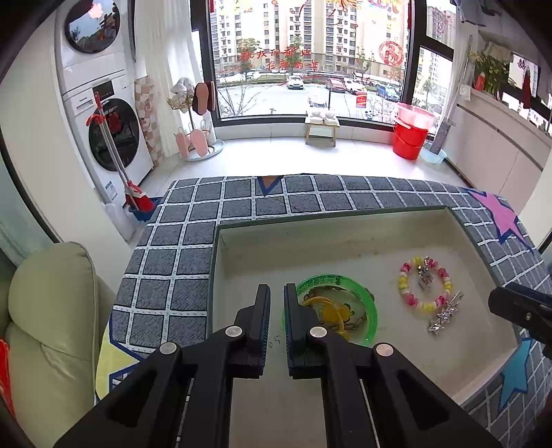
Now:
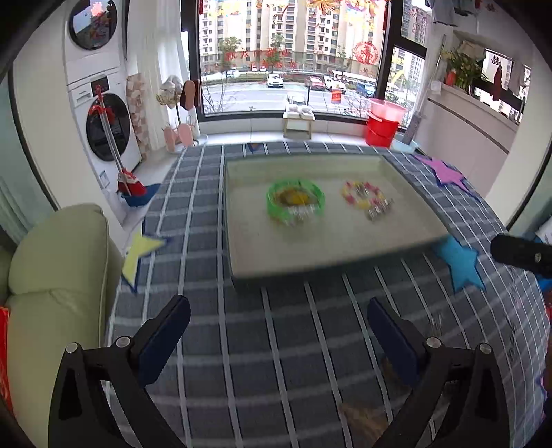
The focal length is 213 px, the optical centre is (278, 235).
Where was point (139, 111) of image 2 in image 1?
[149, 116]
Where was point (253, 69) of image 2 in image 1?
[273, 70]
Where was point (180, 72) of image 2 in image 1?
[192, 74]
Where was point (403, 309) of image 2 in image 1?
out of view
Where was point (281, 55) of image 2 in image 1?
[301, 56]
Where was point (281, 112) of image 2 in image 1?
[303, 117]
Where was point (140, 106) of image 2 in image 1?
[150, 111]
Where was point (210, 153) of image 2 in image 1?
[205, 194]
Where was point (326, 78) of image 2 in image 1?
[346, 80]
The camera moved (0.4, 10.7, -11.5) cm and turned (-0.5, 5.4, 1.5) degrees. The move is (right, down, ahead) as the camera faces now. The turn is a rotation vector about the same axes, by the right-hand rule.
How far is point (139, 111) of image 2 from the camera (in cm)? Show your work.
In image 1: (149, 116)
Lens distortion: too large to triangulate
Depth: about 119.6 cm
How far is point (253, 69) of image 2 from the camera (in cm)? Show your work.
In image 1: (273, 70)
Lens distortion: too large to triangulate
Depth: about 145.0 cm
